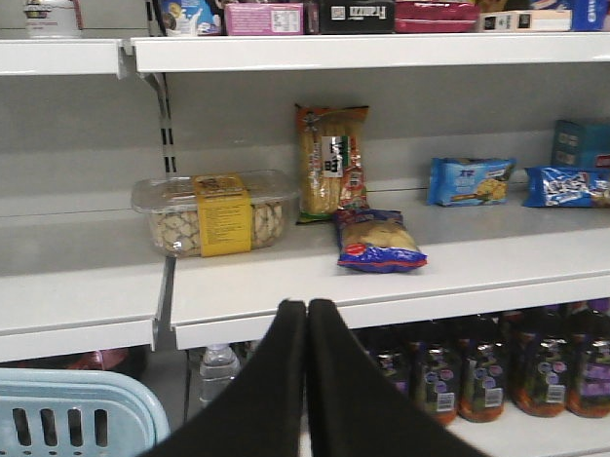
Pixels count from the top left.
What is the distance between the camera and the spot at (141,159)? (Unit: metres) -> 0.823 metres
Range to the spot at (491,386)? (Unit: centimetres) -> 75.9 centimetres
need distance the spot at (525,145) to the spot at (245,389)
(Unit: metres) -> 0.999 metres
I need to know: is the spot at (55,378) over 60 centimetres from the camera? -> No
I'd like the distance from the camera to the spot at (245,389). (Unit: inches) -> 3.1 inches
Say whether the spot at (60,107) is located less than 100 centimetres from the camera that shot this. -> Yes
